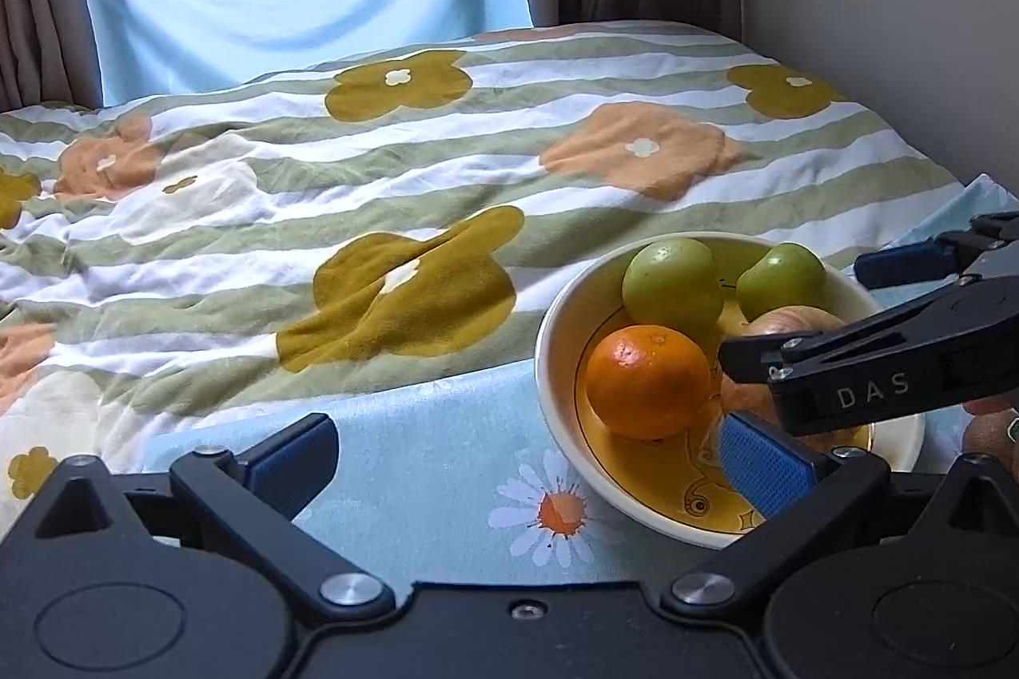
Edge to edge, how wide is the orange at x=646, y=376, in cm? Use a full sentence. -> For the orange at x=646, y=376, the width is 5.6 centimetres.
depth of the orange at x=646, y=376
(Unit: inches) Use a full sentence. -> The estimated depth of the orange at x=646, y=376 from the camera is 9.8 inches.
